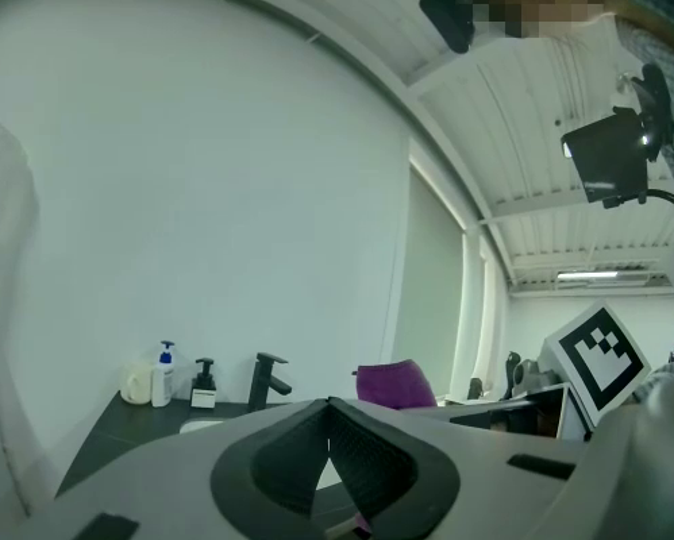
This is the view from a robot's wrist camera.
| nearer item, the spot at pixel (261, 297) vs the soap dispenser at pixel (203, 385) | soap dispenser at pixel (203, 385) |
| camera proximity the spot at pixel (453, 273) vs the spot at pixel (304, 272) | spot at pixel (304, 272) |
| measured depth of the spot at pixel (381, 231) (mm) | 1109 |
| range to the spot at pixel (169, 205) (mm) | 499 |
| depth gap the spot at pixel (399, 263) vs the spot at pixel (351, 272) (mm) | 250 |
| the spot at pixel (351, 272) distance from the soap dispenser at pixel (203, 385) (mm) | 731 |
